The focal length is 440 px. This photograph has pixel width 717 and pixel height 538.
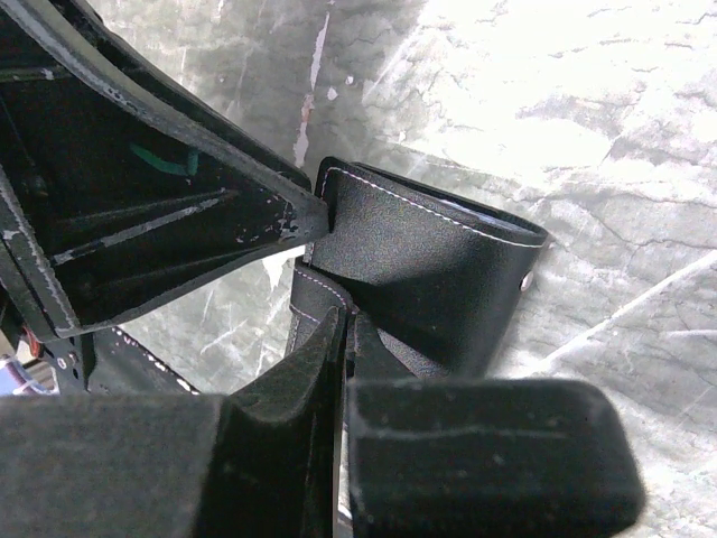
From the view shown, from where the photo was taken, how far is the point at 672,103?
110 mm

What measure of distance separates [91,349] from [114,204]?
0.26 meters

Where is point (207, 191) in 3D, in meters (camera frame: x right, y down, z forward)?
(-0.042, -0.020, 0.117)

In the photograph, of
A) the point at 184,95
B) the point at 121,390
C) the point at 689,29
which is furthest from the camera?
the point at 121,390

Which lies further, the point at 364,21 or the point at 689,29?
the point at 364,21

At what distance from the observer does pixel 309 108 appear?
0.16 metres

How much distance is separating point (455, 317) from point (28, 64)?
0.393ft

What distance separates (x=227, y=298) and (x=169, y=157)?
126 mm

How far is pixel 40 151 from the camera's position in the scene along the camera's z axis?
9.4 cm

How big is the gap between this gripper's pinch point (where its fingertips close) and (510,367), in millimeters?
58

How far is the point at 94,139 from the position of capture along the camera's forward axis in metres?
0.10

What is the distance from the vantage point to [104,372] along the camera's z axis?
12.64 inches

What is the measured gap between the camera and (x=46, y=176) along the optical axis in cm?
9.7

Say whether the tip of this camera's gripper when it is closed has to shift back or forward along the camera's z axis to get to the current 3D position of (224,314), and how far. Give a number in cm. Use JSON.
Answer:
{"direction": "forward", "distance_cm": 8.0}

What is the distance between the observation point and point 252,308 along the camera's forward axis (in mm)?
217

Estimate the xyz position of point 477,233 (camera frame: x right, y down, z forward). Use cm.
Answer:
(3.1, -0.9, 12.5)

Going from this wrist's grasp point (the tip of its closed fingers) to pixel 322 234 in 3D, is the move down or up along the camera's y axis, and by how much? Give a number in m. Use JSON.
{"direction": "up", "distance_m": 0.027}

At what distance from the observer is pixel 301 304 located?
0.17 meters

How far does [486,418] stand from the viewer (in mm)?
33

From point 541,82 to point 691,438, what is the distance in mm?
117

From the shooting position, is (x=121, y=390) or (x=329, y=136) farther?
(x=121, y=390)

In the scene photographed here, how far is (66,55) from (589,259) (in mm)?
138

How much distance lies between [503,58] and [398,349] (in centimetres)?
9.6

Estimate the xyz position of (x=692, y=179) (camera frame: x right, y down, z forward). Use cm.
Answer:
(8.4, -2.2, 11.3)

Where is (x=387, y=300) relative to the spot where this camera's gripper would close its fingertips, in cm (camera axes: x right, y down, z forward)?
(1.0, -0.5, -0.2)

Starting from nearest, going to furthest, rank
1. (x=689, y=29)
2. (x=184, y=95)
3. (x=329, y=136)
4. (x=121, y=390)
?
(x=689, y=29) → (x=184, y=95) → (x=329, y=136) → (x=121, y=390)
